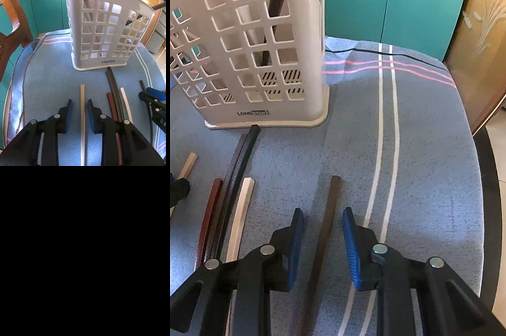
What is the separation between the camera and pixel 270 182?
0.141m

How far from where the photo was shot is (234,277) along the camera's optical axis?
62mm

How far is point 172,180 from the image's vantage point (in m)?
0.131

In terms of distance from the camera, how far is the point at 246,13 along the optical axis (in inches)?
2.77

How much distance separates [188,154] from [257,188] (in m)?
0.098

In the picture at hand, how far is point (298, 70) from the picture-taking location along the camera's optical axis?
0.384 feet

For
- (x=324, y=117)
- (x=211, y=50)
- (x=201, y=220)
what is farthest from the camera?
(x=324, y=117)

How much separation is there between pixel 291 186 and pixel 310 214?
0.085 feet

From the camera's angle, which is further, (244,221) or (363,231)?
(244,221)

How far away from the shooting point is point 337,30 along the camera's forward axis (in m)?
0.951

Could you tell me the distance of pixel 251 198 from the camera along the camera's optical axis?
0.440 ft

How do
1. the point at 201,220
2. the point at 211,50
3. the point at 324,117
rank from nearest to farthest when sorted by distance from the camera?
the point at 211,50
the point at 201,220
the point at 324,117

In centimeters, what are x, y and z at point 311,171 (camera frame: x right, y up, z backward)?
(-2.0, -0.2, -14.5)

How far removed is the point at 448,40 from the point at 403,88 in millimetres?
1122

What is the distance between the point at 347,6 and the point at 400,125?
42.86 inches

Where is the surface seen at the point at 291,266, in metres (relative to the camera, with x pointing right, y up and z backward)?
(-0.019, -0.042, -0.071)

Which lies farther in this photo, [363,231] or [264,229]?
[264,229]

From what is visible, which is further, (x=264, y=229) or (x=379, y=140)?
(x=379, y=140)

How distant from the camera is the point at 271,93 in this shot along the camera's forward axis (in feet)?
0.439

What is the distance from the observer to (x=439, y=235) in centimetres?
11.7

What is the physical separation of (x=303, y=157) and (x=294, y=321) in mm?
126

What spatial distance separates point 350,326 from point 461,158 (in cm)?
15.6

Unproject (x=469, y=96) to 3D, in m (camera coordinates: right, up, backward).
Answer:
(0.632, 0.335, -0.694)
